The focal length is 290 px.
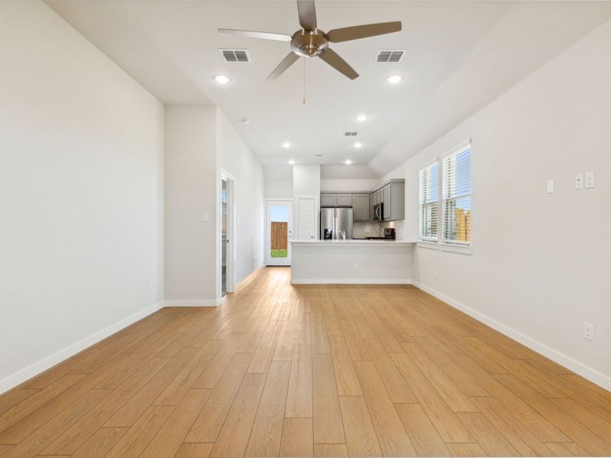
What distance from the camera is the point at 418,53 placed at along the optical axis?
289cm

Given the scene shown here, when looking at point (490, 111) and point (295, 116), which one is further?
point (295, 116)

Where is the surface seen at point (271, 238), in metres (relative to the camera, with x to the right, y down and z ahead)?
(-1.04, 0.29, 9.00)

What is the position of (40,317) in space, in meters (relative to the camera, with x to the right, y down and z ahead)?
(-2.05, 0.69, 2.29)

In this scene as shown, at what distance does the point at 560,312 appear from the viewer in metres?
2.42

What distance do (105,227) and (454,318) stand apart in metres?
4.11

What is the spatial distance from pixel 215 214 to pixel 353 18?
9.52ft

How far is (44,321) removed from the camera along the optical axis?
232cm

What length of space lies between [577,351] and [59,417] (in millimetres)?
3590

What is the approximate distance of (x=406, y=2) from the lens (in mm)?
2265

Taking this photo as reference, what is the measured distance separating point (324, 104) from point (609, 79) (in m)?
2.88

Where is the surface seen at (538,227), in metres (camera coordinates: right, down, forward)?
(2.13, -0.01, 2.67)

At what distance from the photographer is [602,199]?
2072 millimetres

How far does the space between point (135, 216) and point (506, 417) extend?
12.8 feet

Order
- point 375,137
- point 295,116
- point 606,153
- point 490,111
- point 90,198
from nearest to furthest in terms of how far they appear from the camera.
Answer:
point 606,153 < point 90,198 < point 490,111 < point 295,116 < point 375,137

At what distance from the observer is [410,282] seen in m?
5.91

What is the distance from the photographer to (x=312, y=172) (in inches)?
322

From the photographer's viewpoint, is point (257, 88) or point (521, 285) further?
point (257, 88)

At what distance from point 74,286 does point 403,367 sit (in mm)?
2917

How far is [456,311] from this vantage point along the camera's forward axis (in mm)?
3955

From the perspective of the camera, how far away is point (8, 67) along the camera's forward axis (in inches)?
80.4

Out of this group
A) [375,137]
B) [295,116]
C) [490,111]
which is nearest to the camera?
[490,111]

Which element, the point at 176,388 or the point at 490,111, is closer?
the point at 176,388
